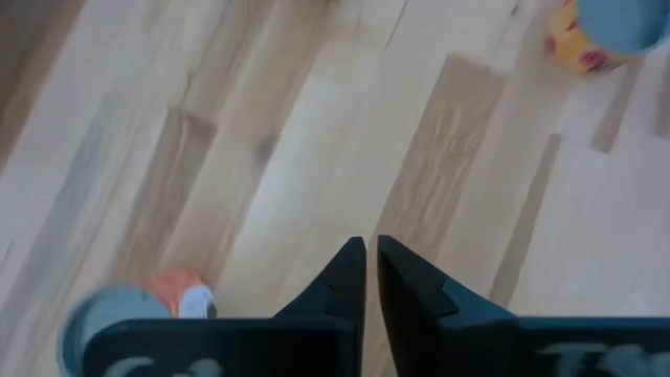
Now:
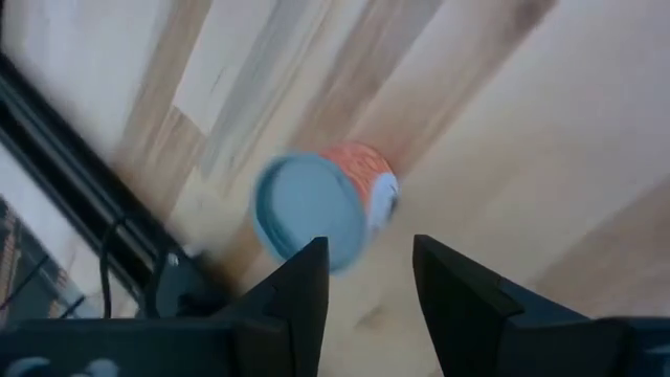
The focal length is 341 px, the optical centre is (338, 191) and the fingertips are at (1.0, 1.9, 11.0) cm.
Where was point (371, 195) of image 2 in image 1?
[180, 301]
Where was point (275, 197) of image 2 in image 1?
[86, 332]
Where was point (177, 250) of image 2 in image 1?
out of view
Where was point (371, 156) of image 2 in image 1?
[181, 274]
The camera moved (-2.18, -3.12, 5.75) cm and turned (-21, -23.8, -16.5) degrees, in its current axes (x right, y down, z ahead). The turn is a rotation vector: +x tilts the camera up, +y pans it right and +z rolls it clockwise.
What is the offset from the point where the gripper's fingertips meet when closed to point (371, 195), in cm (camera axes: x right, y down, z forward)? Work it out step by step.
In image 1: (180, 301)
Lens distortion: small
Corrected for the turn = (180, 301) rotated by (21, 23.8, 16.5) degrees = (329, 144)
Disparity in y = 144 - 195 = -51 px
Pixels from centre = 144 - 191 = -47 px
Depth = (focal length * move down - pixels from centre * move ahead) / disparity = (341 * (-3.12) - (-47) * 5.75) / (-51) = (-1063.92 - (-270.25)) / (-51) = -793.67 / (-51) = 15.6 cm
Right of the camera = (x - centre x) * depth / focal length = (371 - 338) * 15.6 / 341 = 1.5 cm
Down from the camera = (y - centre y) * depth / focal length = (195 - 191) * 15.6 / 341 = 0.2 cm
Offset = (right, down, depth) - fingertips = (1.5, 0.2, 15.6) - (1.0, 1.9, 11.0) = (0.5, -1.7, 4.6) cm
Between the fingers? no
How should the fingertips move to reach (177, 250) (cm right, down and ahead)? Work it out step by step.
In image 1: out of view, so can't triangulate
Depth by eye ~ 27.1 cm
Right of the camera = (x - centre x) * depth / focal length = (177 - 338) * 27.1 / 341 = -12.8 cm
Down from the camera = (y - centre y) * depth / focal length = (250 - 191) * 27.1 / 341 = 4.7 cm
Offset = (right, down, depth) - fingertips = (-12.8, 4.7, 27.1) - (1.0, 1.9, 11.0) = (-13.8, 2.8, 16.1) cm
Between the fingers? no
